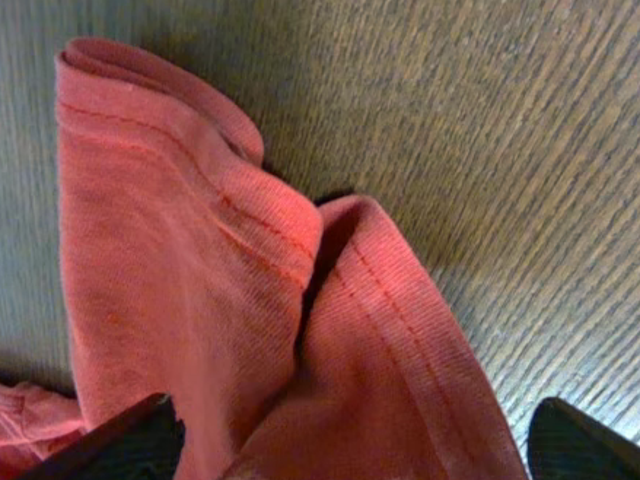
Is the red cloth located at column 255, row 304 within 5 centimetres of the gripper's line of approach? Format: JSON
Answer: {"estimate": true}
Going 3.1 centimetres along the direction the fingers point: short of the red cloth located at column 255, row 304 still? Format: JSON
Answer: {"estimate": false}
